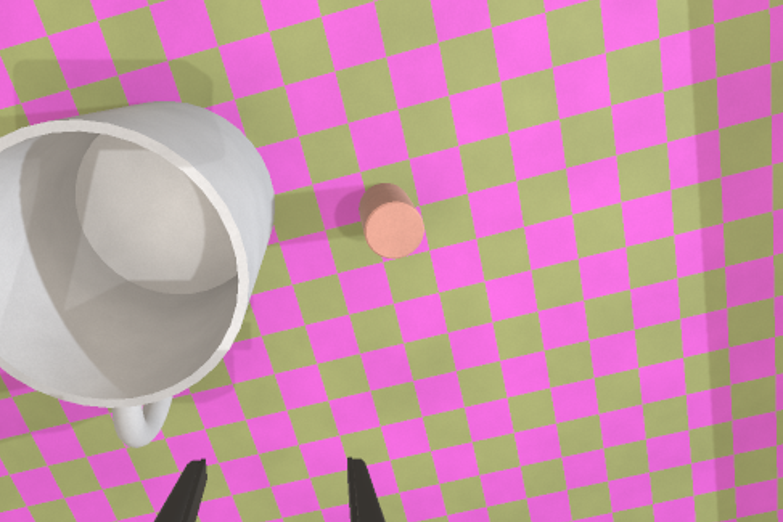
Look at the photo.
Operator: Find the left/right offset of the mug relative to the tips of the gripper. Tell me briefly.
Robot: Around 8.4 cm to the left.
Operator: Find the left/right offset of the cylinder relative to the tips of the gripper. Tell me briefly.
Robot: Around 3.6 cm to the right.
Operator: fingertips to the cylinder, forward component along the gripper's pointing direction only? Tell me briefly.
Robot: 9.0 cm or so.
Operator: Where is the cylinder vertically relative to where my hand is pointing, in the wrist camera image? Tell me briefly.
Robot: Looks like 3.2 cm up.
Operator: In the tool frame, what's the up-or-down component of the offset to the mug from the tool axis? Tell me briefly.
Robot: Roughly 0.8 cm up.
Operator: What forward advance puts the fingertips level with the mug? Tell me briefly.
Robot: 12.2 cm forward.
